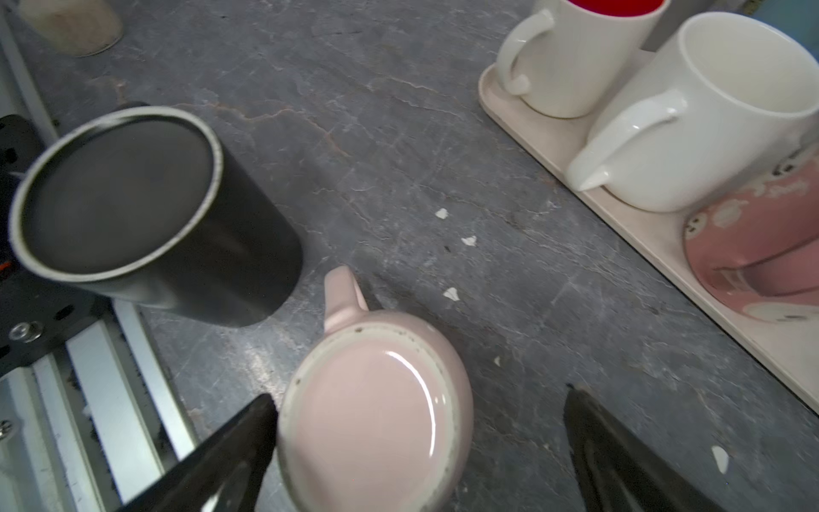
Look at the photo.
Packing a shelf left to right in the order shown in the photo, does the pink cartoon mug @ [373, 441] go in before or after the black mug @ [143, 219]?
after
After turning the image 90 degrees clockwise, is the pink cartoon mug @ [373, 441] below or above the black mug @ [143, 219]?
below
